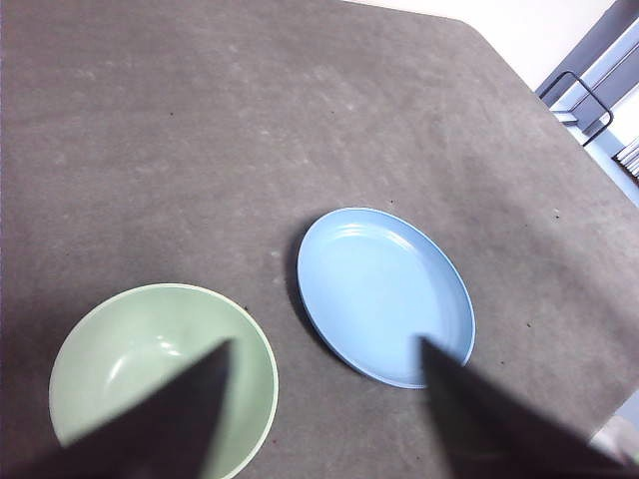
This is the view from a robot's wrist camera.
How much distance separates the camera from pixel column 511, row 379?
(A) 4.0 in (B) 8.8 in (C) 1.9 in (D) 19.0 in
(D) 19.0 in
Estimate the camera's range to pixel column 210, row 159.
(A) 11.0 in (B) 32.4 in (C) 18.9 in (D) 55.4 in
(C) 18.9 in
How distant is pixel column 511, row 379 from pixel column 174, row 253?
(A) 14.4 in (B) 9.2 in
(A) 14.4 in
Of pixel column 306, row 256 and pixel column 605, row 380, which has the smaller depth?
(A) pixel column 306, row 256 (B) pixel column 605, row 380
(A) pixel column 306, row 256
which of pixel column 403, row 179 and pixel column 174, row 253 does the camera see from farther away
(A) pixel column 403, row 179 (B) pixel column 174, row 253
(A) pixel column 403, row 179
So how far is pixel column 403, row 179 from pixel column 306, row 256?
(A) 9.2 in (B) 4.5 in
(A) 9.2 in
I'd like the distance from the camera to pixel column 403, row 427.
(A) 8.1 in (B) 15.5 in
(B) 15.5 in
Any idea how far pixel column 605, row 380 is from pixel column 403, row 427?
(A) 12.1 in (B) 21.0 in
(A) 12.1 in
